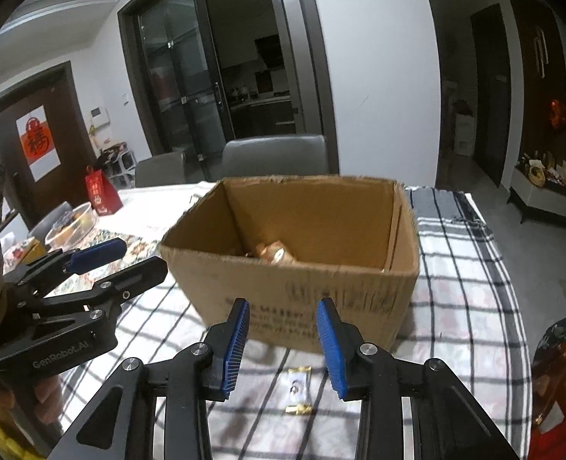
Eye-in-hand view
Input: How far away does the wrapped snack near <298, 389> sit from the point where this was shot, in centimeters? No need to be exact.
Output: 21 cm
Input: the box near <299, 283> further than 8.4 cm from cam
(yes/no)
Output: yes
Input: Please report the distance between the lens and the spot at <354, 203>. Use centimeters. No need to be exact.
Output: 28 cm
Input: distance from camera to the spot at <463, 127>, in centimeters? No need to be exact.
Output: 224 cm
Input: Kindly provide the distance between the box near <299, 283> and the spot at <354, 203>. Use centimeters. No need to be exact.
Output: 15 cm
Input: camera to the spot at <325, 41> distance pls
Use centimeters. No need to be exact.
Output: 93 cm
